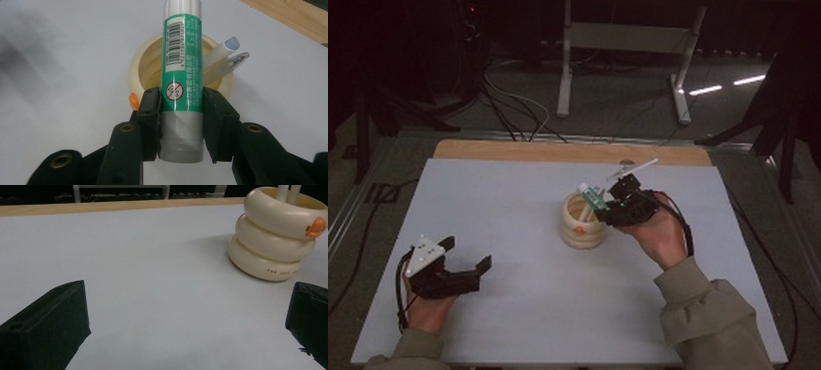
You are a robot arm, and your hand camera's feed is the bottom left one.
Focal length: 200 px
Query: Quick check: width of the cream ringed holder @ (279, 234), in centimeters? No need to be exact.
Result: About 10 cm.
Query: How far back from the lens is the cream ringed holder @ (279, 234), in centimeters? No need to be exact.
Result: About 23 cm.
